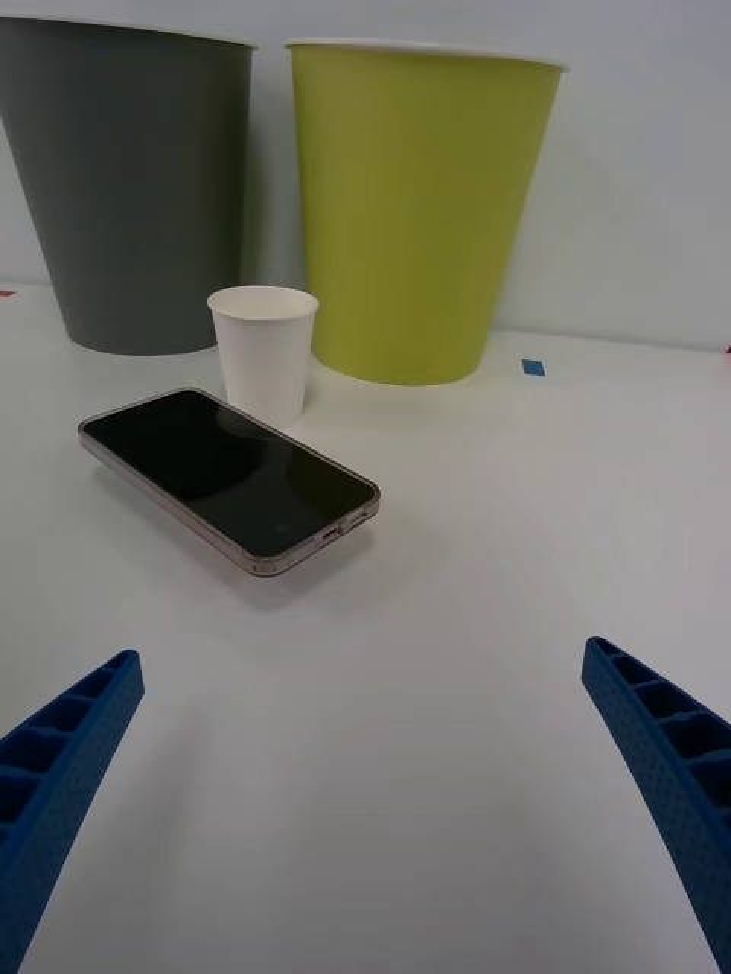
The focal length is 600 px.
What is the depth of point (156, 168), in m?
0.43
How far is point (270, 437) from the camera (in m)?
0.33
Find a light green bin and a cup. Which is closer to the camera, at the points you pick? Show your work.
Light green bin: at (411, 215), depth ≈ 41.6 cm
Cup: at (264, 350), depth ≈ 37.4 cm
Compare the depths: 37.4 < 41.6
Answer: cup
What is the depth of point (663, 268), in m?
0.59
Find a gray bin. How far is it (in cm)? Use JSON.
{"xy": [139, 200], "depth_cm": 43.9}
